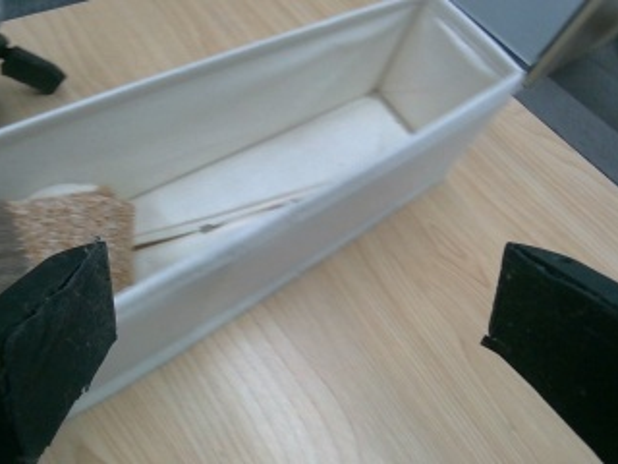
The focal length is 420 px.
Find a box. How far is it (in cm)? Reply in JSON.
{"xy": [273, 144], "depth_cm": 32.7}
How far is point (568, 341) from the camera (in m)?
0.07
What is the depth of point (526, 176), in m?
0.36
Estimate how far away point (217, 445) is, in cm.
23.2
